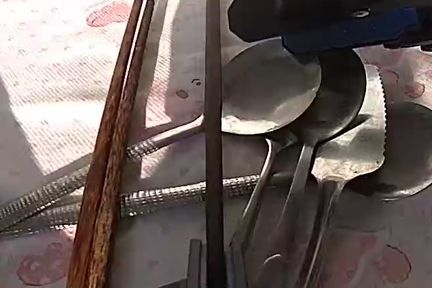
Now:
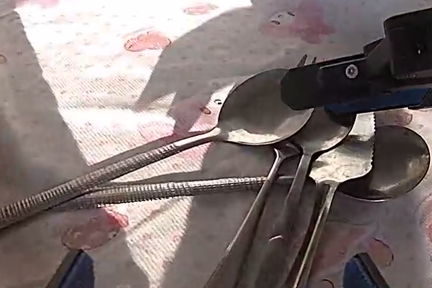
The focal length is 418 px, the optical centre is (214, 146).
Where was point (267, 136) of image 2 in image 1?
[261, 124]
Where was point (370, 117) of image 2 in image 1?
[378, 90]
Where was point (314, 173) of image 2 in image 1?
[316, 169]
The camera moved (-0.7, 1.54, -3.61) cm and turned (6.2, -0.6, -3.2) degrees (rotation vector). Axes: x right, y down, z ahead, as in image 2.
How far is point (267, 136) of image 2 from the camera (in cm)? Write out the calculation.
Same point in image 1: (261, 124)
Lens distortion: small
Without the rotation = (261, 124) rotated by (-6.2, 0.6, 3.2) degrees = (265, 172)
Disparity in y = 172 − 136 = 36 px
Pixels from centre = 172 − 146 = 26 px
Depth = (focal length × move down − pixels from centre × move ahead) ÷ disparity = (418 × 1.54 − 26 × (-3.61)) ÷ 36 = (643.72 − (-93.86)) ÷ 36 = 737.58 ÷ 36 = 20.5 cm
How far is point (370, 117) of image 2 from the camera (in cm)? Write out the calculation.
Same point in image 1: (378, 90)
Lens distortion: too large to triangulate
Estimated depth ≈ 21.6 cm
